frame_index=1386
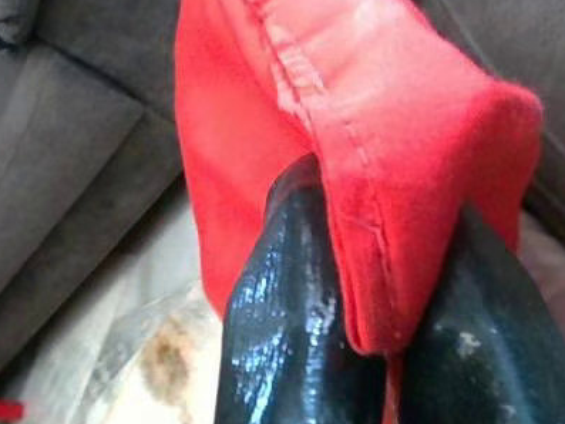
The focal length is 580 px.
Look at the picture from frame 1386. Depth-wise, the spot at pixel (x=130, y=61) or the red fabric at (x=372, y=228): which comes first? The red fabric at (x=372, y=228)
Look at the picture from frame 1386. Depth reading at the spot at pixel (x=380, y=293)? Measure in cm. 5.6 centimetres
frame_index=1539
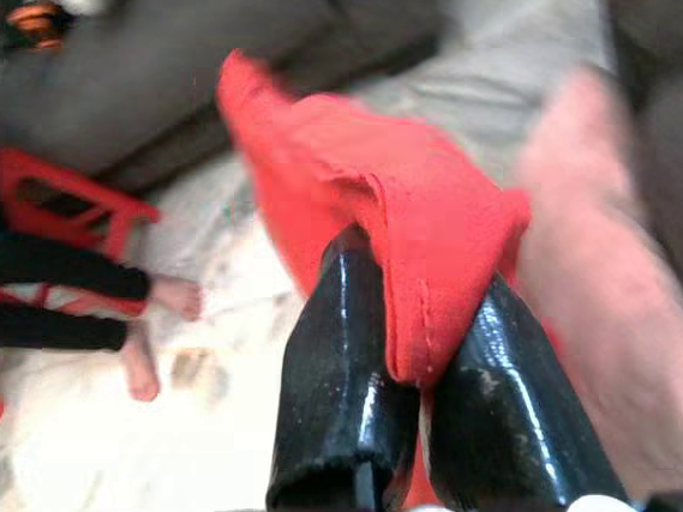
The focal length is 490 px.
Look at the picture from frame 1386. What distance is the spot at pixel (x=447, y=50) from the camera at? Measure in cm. 7.7 centimetres
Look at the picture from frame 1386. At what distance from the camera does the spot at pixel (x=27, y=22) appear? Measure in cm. 81.2 centimetres
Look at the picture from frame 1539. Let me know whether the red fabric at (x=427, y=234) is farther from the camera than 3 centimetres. Yes
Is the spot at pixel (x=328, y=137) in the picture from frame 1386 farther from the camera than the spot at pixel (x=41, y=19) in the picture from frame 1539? No
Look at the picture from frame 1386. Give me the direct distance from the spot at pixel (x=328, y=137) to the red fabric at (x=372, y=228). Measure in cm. 1.3 centimetres
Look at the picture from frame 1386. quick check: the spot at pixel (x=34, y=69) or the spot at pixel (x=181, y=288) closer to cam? The spot at pixel (x=34, y=69)
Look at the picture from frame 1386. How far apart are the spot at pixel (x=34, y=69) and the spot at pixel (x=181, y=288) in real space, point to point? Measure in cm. 43.2 centimetres
